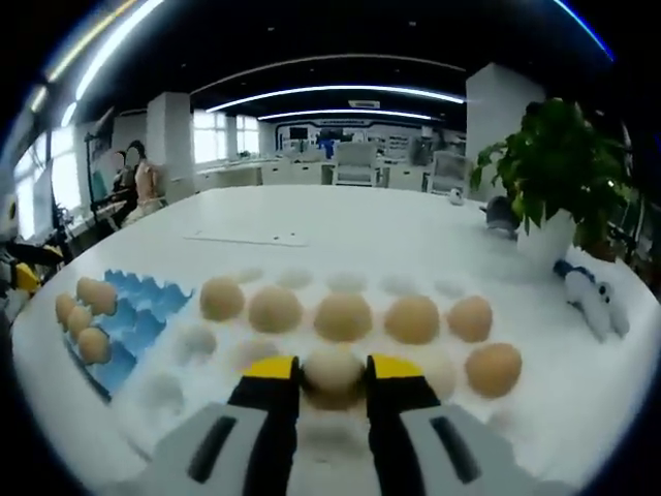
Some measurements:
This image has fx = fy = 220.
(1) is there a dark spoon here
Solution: no
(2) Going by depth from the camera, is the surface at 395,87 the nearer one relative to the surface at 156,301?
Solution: no
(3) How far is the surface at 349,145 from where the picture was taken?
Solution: 84.6 inches
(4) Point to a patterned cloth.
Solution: There isn't a patterned cloth in this view.
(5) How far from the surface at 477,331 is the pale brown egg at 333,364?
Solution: 4.3 inches
